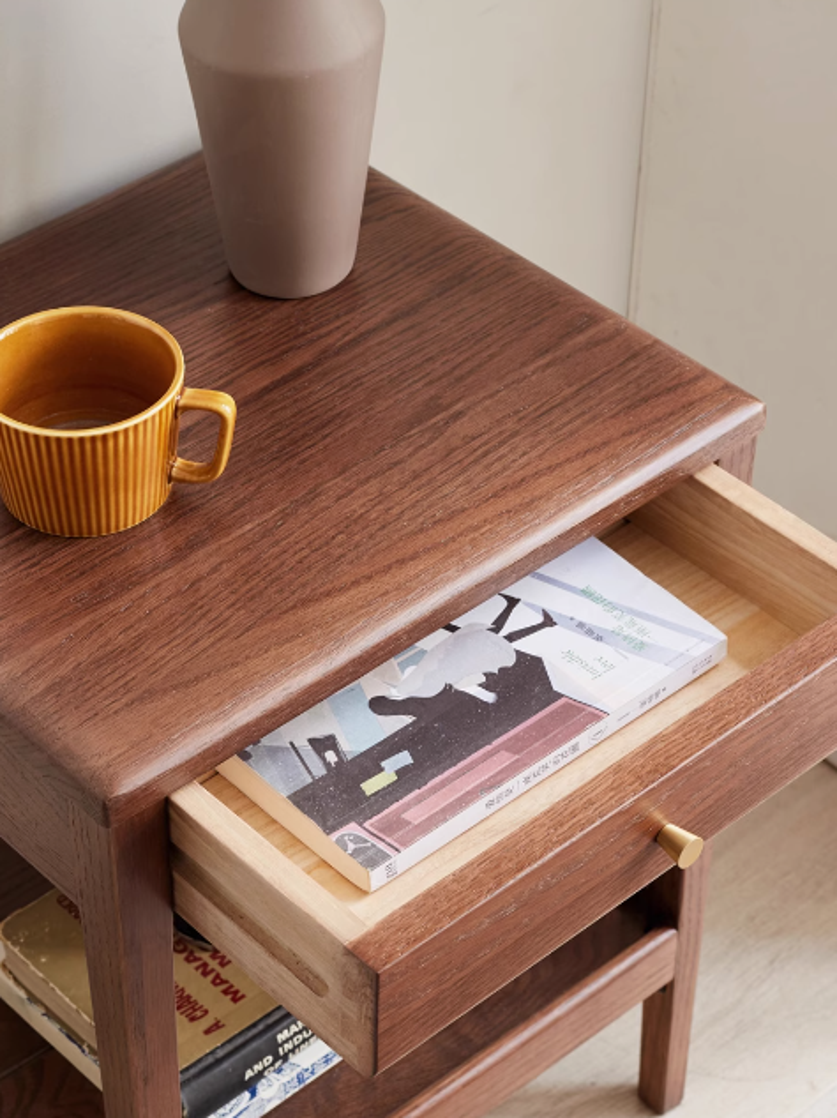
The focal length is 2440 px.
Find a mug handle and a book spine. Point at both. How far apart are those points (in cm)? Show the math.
Mug handle: pixel (223, 435), depth ≈ 103.7 cm
Book spine: pixel (546, 767), depth ≈ 102.8 cm
Offset across the image ≈ 19.6 cm
Depth offset = 103.7 − 102.8 = 0.9 cm
Straight-line distance = √(offset across the image² + depth offset²) = √(19.6² + 0.9²) = 19.6 cm
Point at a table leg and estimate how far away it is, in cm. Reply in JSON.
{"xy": [678, 991], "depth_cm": 136.0}
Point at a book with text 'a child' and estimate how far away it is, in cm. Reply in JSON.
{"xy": [477, 712], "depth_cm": 104.9}
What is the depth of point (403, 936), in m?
0.919
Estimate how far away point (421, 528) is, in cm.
105.0
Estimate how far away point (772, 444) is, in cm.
160.8
